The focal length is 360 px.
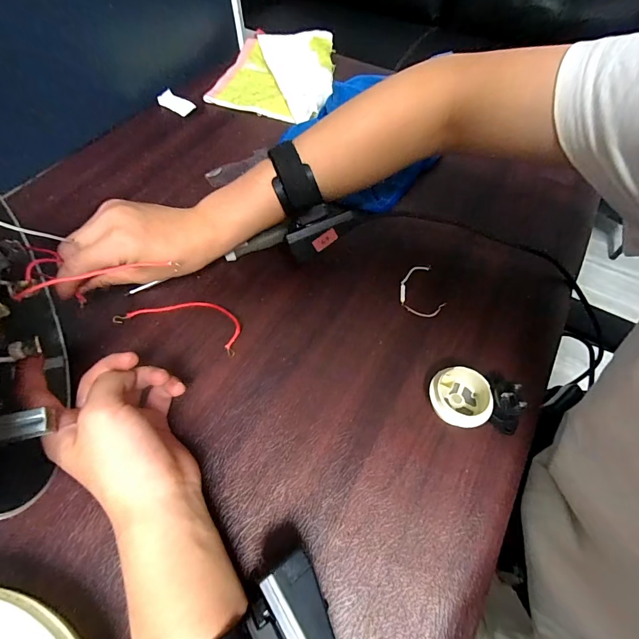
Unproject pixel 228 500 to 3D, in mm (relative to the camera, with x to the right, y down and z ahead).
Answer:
(-65, 129, 253)

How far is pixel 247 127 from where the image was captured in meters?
0.50

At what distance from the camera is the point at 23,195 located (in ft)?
1.35

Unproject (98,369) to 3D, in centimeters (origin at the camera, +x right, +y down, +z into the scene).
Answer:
(-15.4, 3.5, 24.9)

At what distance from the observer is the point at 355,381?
300mm

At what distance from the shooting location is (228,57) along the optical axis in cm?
60.9

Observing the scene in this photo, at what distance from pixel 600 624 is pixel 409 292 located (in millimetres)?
251

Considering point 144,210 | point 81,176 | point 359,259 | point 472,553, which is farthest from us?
point 81,176

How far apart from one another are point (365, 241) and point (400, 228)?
3.8 centimetres

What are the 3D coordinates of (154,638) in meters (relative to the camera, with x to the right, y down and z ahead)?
(-0.076, 0.147, 0.164)

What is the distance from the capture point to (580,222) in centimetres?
38.2

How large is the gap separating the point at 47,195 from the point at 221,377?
0.32 metres

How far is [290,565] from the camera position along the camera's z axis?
7.97 inches

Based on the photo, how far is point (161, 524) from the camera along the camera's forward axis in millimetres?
188

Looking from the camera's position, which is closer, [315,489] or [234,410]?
[315,489]

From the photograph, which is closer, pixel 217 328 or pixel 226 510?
pixel 226 510

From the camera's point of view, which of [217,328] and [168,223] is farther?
[217,328]

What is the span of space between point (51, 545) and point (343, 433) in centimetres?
21.2

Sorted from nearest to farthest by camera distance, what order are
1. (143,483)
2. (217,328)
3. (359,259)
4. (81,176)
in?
(143,483) < (217,328) < (359,259) < (81,176)

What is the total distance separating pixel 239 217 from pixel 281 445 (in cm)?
18.9

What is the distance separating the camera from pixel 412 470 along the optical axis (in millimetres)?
265

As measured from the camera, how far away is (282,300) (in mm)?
340

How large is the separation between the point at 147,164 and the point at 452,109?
0.36m
